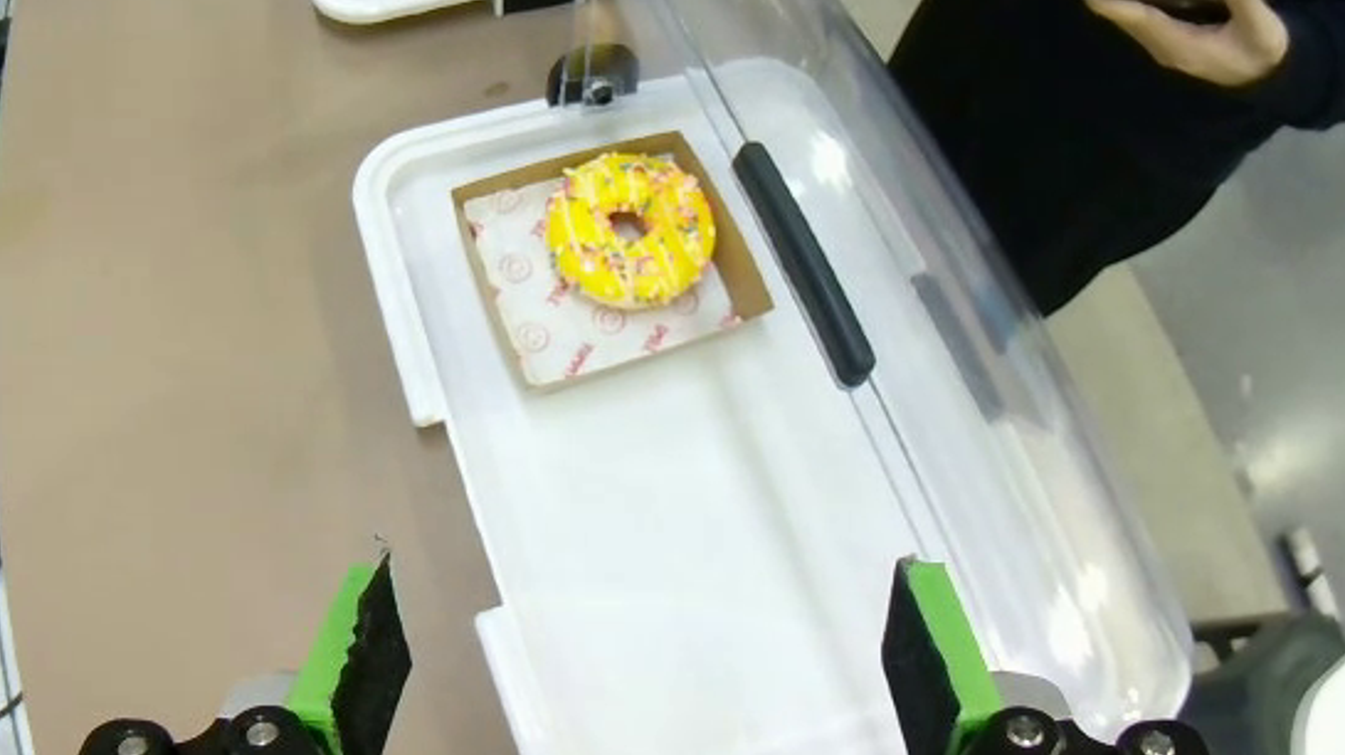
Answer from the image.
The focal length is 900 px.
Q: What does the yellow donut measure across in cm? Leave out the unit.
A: 9.3
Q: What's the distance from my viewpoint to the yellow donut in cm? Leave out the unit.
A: 48.0
